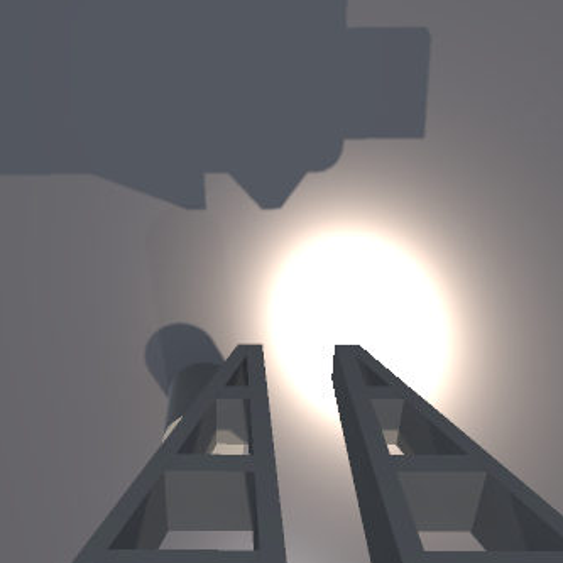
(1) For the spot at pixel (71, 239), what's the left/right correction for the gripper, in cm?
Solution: It comes to 5.4 cm to the left.
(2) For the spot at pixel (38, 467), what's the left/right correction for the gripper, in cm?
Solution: It comes to 6.9 cm to the left.
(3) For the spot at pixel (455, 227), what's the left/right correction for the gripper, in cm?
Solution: It comes to 4.5 cm to the right.
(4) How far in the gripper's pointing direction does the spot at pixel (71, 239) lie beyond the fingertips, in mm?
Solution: 46 mm.
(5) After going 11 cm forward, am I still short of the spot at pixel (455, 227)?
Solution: No
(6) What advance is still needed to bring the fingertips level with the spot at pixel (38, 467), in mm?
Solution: About 35 mm along the axis.
